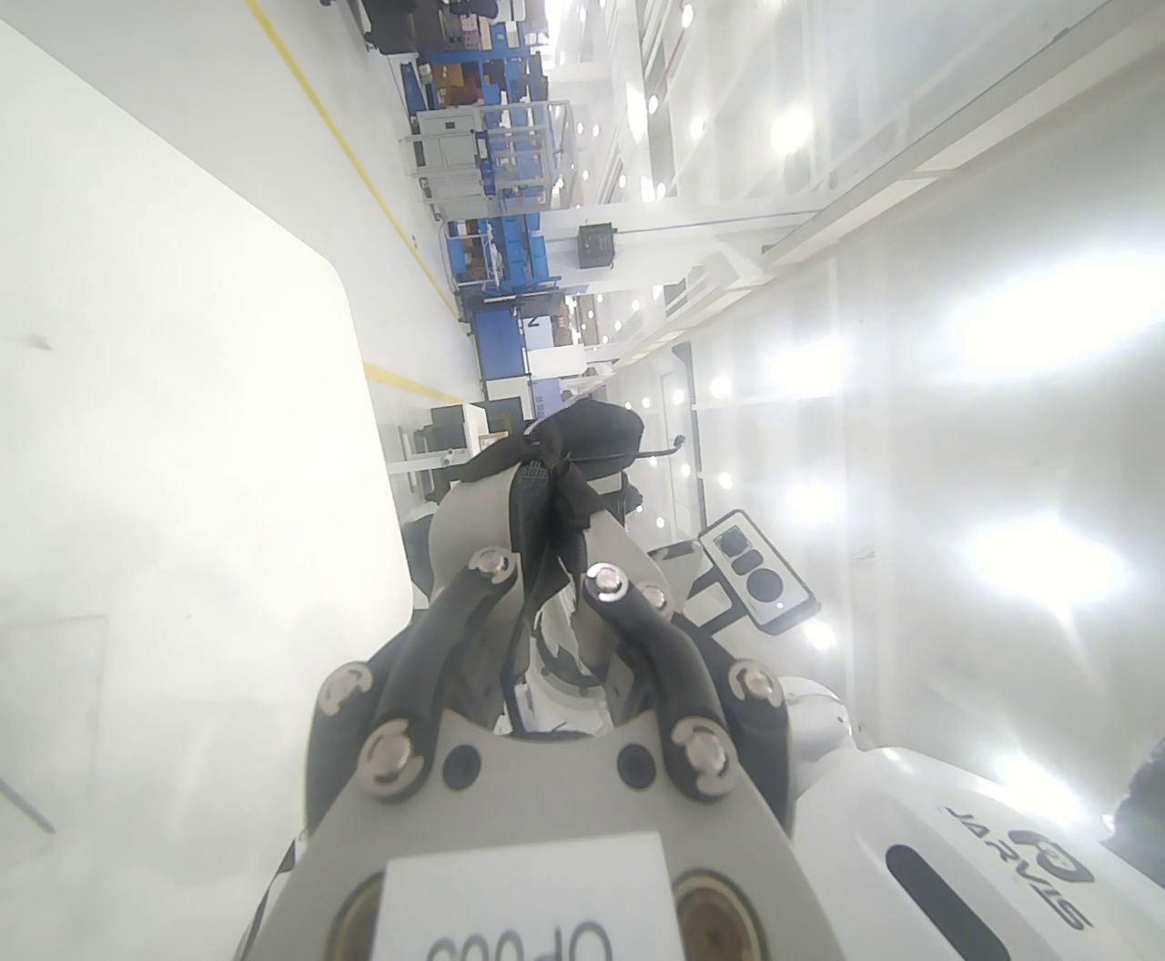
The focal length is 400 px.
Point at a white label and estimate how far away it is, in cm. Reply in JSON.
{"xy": [596, 899], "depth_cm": 4.8}
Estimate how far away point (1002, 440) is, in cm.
279.6
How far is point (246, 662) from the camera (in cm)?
33.6
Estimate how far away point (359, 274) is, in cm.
248.6
